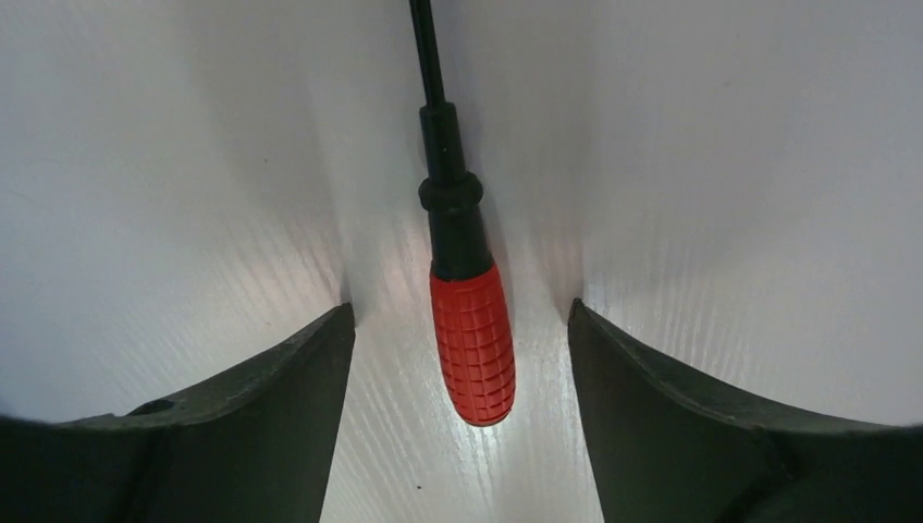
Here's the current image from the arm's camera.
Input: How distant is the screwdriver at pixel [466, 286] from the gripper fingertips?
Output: About 0.025 m
